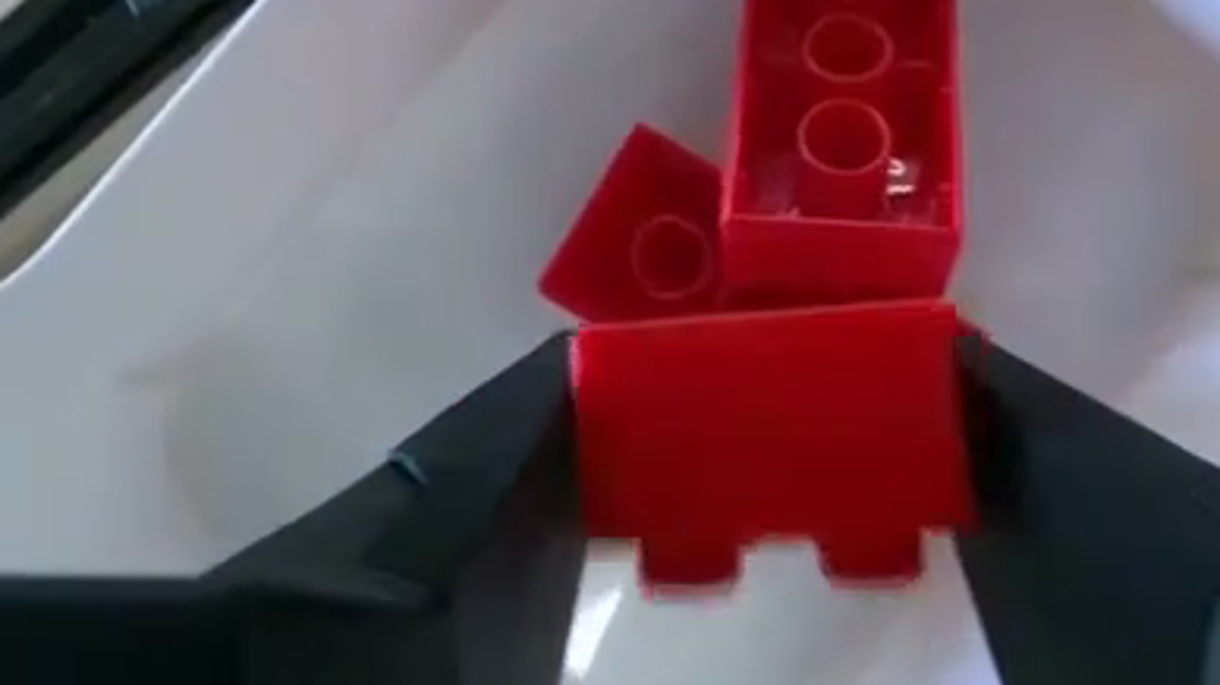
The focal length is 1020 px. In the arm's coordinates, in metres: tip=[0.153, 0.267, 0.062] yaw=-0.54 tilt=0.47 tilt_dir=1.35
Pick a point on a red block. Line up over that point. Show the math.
Red block: pixel (844, 218)
Going straight down, the gripper lands at: (780, 384)
Offset right in the image ≈ 0.007 m
Offset up in the image ≈ 0.019 m
Image right, in the arm's axes = (cos(yaw), sin(yaw)) = (cos(-0.54), sin(-0.54)) = (0.858, -0.514)
Image up, in the arm's axes = (-sin(yaw), cos(yaw)) = (0.514, 0.858)
Move = offset right · image right + offset up · image up = 0.007 · (0.858, -0.514) + 0.019 · (0.514, 0.858) = (0.016, 0.013) m
Goal = tip + move = (0.153, 0.267) + (0.016, 0.013) = (0.169, 0.280) m
Distance to move = √(0.016² + 0.013²) = 0.021 m
Lined up to begin with (within 0.02 m)? 0.021 ≥ 0.02, so no
